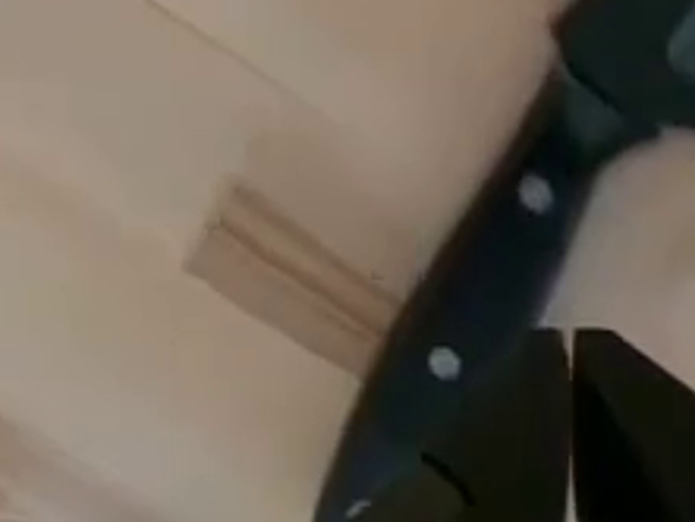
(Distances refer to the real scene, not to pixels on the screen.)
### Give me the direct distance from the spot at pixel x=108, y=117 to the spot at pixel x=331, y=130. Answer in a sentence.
The spot at pixel x=108, y=117 and the spot at pixel x=331, y=130 sit about 1.8 inches from each other.

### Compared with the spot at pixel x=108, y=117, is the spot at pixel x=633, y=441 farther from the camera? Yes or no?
no

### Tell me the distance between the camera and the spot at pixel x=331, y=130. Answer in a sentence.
The distance between the lens and the spot at pixel x=331, y=130 is 7.9 inches.

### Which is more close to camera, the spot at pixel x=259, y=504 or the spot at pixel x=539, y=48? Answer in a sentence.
Between the spot at pixel x=259, y=504 and the spot at pixel x=539, y=48, the one more in the foreground is the spot at pixel x=539, y=48.

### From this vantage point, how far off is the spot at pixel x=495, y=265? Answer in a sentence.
Along the camera's viewing axis, the spot at pixel x=495, y=265 is 7.5 inches out.

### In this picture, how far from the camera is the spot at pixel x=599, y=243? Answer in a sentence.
Seen from the camera, the spot at pixel x=599, y=243 lies at a depth of 7.6 inches.

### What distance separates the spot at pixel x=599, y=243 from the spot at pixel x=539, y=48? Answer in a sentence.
As the crow flies, the spot at pixel x=599, y=243 to the spot at pixel x=539, y=48 is 1.5 inches.

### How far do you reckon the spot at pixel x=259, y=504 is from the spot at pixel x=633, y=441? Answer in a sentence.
A string stretched from the spot at pixel x=259, y=504 to the spot at pixel x=633, y=441 would measure 6.5 inches.

